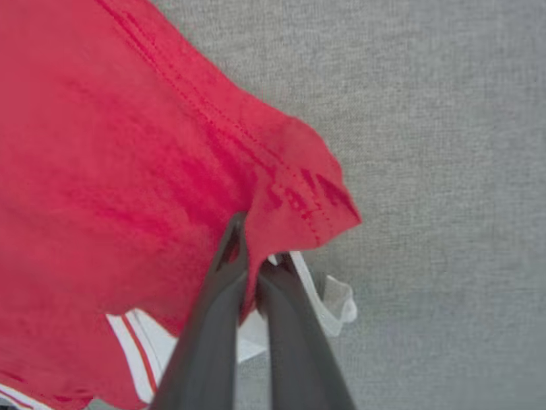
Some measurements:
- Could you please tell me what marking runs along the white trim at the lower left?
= A thin red stripe
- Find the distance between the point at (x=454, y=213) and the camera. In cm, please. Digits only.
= 15.0
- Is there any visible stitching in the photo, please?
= Yes, there is.
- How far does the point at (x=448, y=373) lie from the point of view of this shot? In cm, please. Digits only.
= 17.7
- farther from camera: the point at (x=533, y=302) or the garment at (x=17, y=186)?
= point at (x=533, y=302)
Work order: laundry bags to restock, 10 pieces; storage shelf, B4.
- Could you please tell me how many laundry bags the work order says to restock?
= The work order says to restock 10 pieces.
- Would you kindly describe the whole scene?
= A gripper's dark jaws reach in from the bottom edge and meet the edge of a piece of red fabric. The fabric has some white trim and lies on a plain grey woven surface.
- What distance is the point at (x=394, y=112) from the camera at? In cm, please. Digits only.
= 13.8
